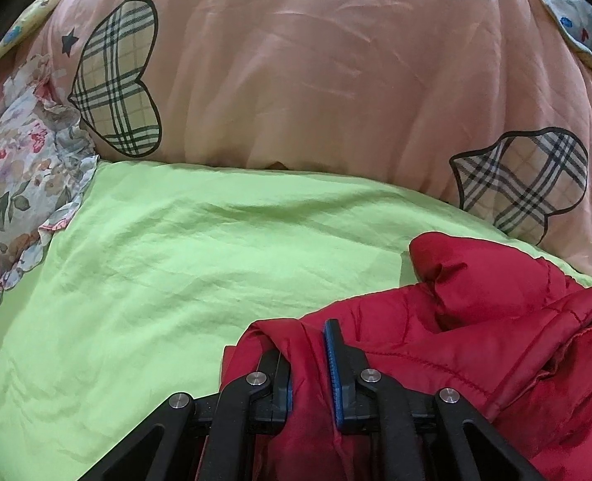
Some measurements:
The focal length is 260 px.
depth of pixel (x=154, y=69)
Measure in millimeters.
Close to 175 mm.
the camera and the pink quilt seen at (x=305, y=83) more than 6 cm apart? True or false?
True.
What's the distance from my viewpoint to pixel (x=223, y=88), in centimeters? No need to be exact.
That's 17 cm.
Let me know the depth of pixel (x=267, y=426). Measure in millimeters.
That's 63 mm.
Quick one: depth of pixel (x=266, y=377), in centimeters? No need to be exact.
The camera is 7 cm from pixel (x=266, y=377).
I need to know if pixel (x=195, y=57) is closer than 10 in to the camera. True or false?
True.
